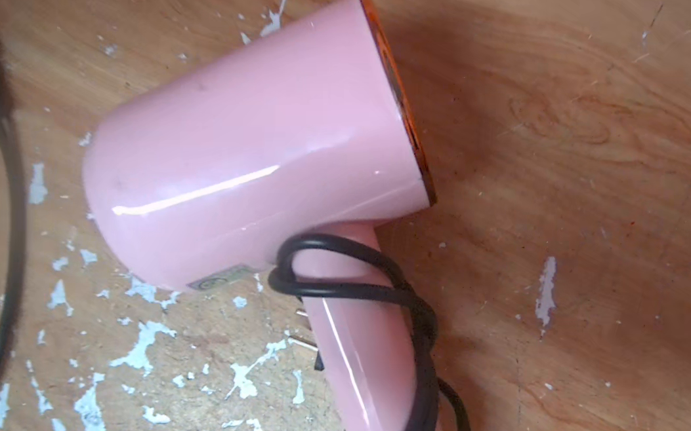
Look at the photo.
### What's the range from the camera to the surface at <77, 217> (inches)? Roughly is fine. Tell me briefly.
About 9 inches.

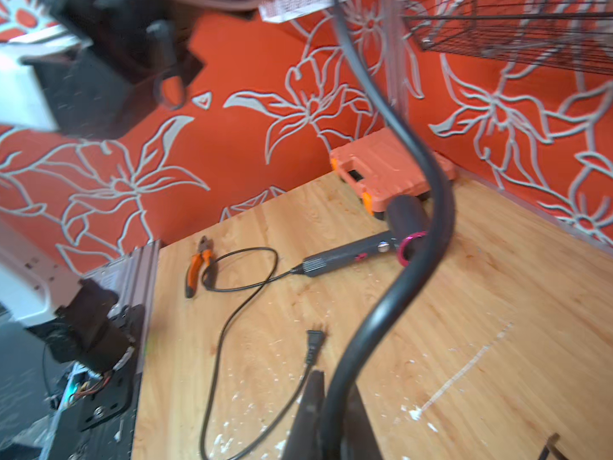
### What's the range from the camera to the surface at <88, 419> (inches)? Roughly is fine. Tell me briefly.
About 18 inches.

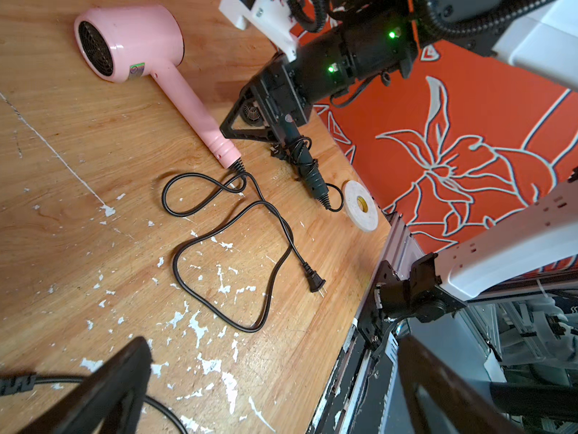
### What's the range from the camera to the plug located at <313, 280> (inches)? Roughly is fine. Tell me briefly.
About 16 inches.

